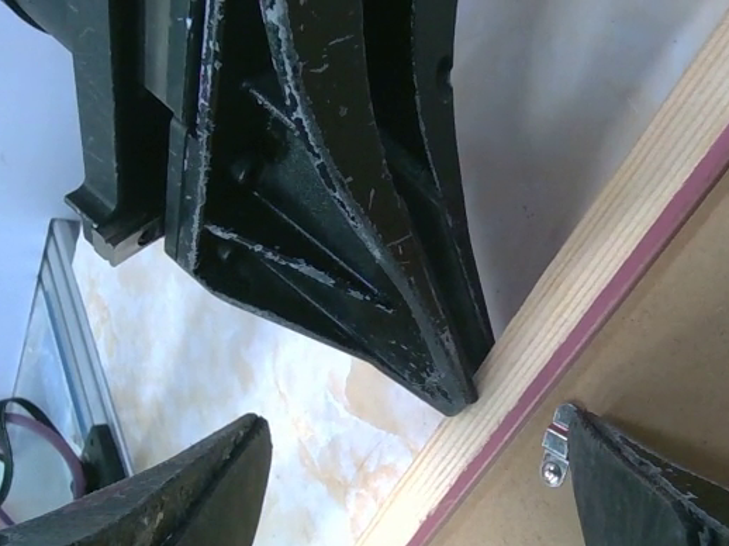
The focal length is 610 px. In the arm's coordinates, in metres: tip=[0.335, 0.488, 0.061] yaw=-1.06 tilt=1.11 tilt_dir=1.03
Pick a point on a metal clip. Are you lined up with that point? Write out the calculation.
Metal clip: pixel (552, 470)
Going straight down, the gripper lands at: (498, 417)
Error right in the picture ≈ 0.018 m
Error up in the picture ≈ -0.012 m
Picture right, in the arm's axes = (cos(yaw), sin(yaw)) = (cos(-1.06), sin(-1.06)) = (0.489, -0.872)
Picture up, in the arm's axes = (-sin(yaw), cos(yaw)) = (0.872, 0.489)
Move = error right · picture right + error up · picture up = 0.018 · (0.489, -0.872) + (-0.012) · (0.872, 0.489) = (-0.002, -0.022) m
Target = tip + move = (0.335, 0.488) + (-0.002, -0.022) = (0.333, 0.466) m
Length of the move = √((-0.002)² + (-0.022)²) = 0.022 m
Lined up (within 0.02 m)? 0.022 ≥ 0.02, so no
